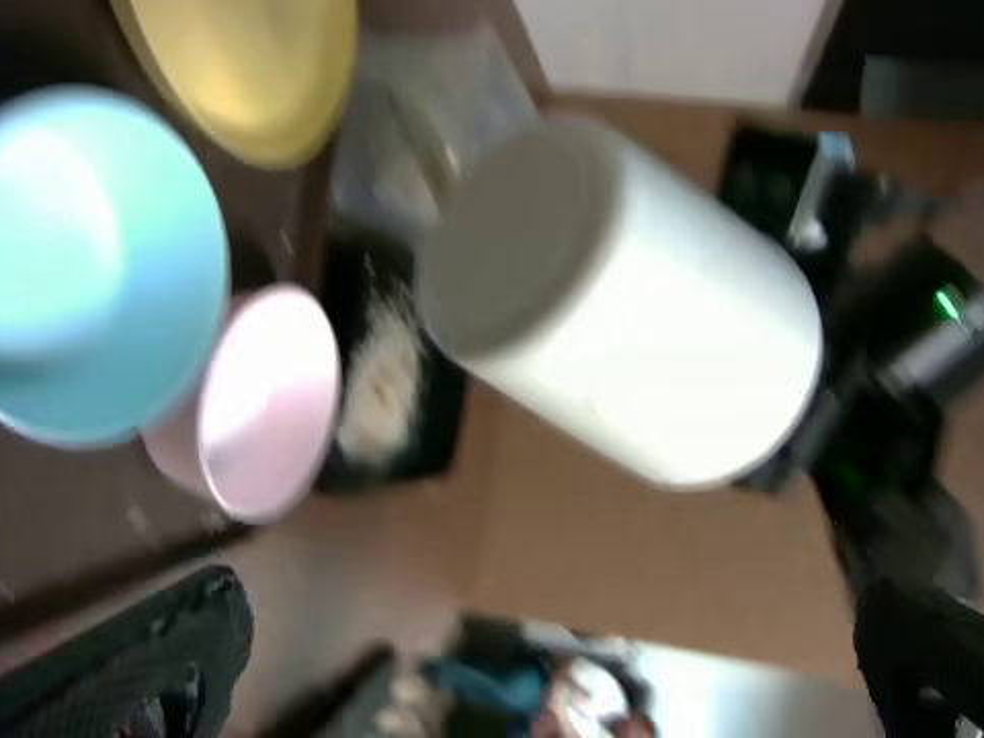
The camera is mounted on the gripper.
> For this image, determine the depth of the small cup at [240, 443]. [m] Just the number.
0.385
> How far do I need to slide sideways to line up with the small cup at [240, 443], in m?
left: 0.176
